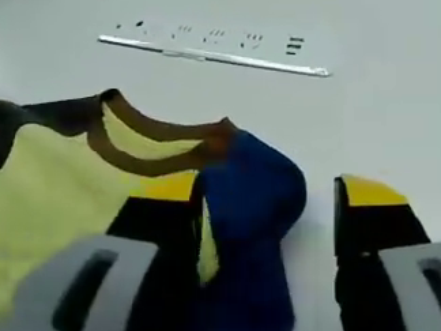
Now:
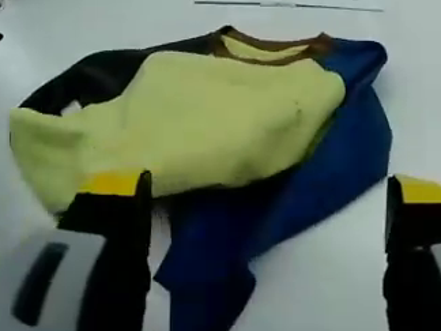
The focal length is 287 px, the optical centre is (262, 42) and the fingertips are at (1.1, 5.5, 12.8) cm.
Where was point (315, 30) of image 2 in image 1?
[222, 107]
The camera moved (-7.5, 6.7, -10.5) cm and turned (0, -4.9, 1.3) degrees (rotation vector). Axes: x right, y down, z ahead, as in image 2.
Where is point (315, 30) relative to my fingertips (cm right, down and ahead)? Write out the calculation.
Same point in image 1: (222, 107)
Lens distortion: small
With the camera's turn undone = (222, 107) rotated by (0, 4.9, -1.3) degrees = (248, 107)
Parallax in y = 107 - 30 = 77 px
Pixels from centre = 107 - 42 = 65 px
Depth = (focal length * move down - pixels from centre * move ahead) / parallax = (287 * 6.7 - 65 * (-10.5)) / 77 = (1922.9 - (-682.5)) / 77 = 2605.4 / 77 = 33.8 cm
Right of the camera = (x - centre x) * depth / focal length = (315 - 262) * 33.8 / 287 = 6.2 cm
Down from the camera = (y - centre y) * depth / focal length = (30 - 42) * 33.8 / 287 = -1.4 cm
Offset = (right, down, depth) - fingertips = (6.2, -1.4, 33.8) - (1.1, 5.5, 12.8) = (5.1, -6.9, 21.0) cm
Between the fingers? no
